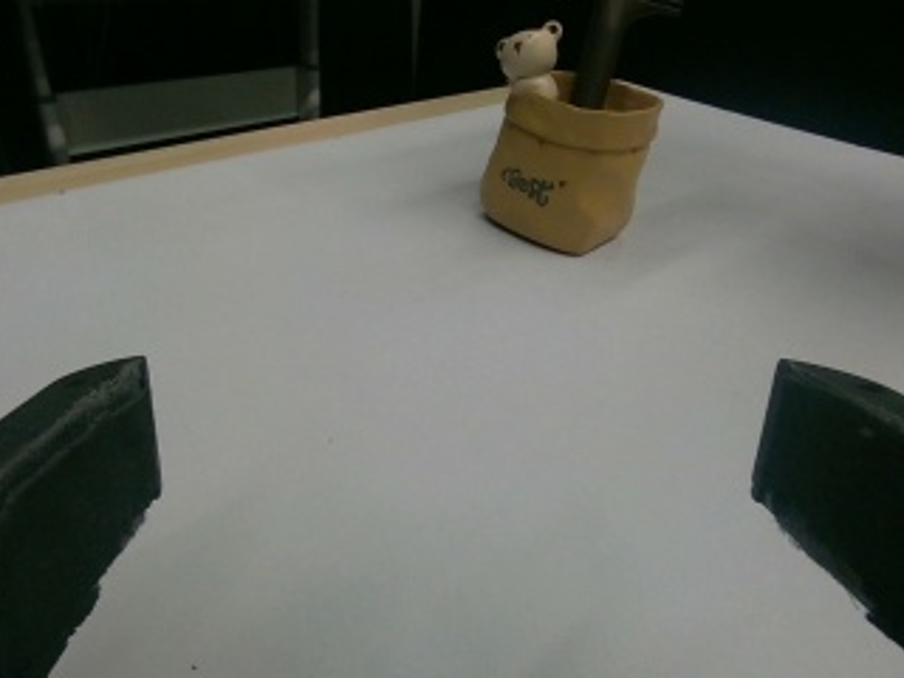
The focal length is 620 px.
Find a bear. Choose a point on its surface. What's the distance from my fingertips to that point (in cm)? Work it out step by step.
Where the fingertips would meet: pixel (453, 379), depth ≈ 11.4 cm
Bear: pixel (526, 49), depth ≈ 30.1 cm
Forward = object depth - fingertip depth = 30.1 - 11.4 = 18.7 cm
Right of the fingertips ≈ 5.2 cm
Down from the fingertips ≈ -15.0 cm
Total distance = √(forward² + right² + down²) = √(18.7² + 5.2² + (-15.0)²) = 24.5 cm
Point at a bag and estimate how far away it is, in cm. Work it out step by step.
Position in the image: (569, 151)
Edge pixels: (498, 138), (633, 180)
Size in the image = √((633 - 498)² + (180 - 138)²) = 141 px
Actual size ≈ 7.4 cm
Distance from the camera = focal length · actual size / size in the image = 620 · 7.4 / 141 = 32.5 cm
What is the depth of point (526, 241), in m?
0.346
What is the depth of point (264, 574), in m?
0.168
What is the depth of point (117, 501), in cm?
7.5
